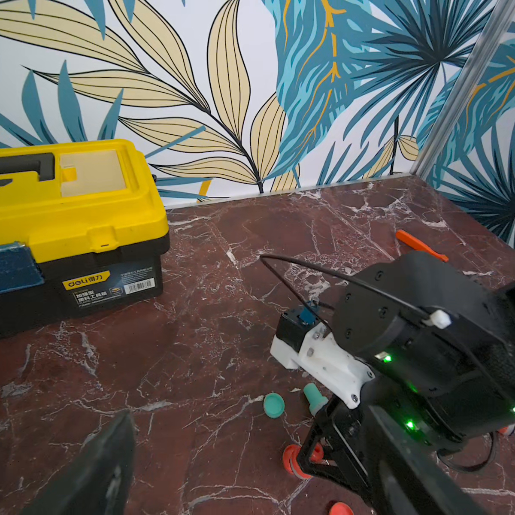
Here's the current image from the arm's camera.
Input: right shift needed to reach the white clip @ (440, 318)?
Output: yes
